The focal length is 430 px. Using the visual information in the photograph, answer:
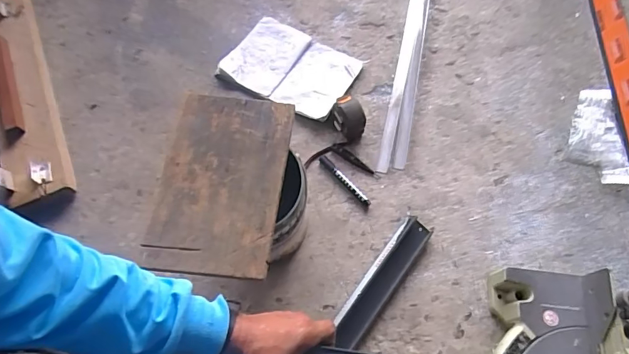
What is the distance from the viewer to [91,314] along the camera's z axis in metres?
0.43

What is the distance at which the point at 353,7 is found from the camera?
1.10 meters

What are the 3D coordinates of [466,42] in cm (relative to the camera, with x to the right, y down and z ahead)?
(38.0, -33.6, 104.9)

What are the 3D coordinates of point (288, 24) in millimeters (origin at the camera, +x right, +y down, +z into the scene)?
(-61, -375, 1069)

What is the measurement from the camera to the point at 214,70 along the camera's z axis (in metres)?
1.02

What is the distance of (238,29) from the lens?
1085 mm

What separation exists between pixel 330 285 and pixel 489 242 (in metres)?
0.33

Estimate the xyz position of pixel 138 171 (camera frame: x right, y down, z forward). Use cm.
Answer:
(-36.5, -1.1, 92.7)

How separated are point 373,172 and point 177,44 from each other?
1.909ft

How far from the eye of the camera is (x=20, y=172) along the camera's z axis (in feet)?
2.94

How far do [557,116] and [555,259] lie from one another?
343 millimetres

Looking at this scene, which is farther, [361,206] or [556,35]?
[556,35]

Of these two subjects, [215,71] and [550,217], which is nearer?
[550,217]

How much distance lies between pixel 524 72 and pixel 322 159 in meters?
0.54

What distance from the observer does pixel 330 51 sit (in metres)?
1.04

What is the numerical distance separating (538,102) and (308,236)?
2.028ft

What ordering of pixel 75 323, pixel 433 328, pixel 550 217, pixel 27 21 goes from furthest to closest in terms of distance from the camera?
1. pixel 27 21
2. pixel 550 217
3. pixel 433 328
4. pixel 75 323

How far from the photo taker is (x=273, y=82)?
1003mm

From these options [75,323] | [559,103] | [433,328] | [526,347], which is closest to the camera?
[75,323]

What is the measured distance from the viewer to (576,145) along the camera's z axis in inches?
35.81

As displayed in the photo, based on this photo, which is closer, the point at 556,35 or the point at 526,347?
the point at 526,347

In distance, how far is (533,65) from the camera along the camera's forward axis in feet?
3.31

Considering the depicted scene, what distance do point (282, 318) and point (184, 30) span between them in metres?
0.83
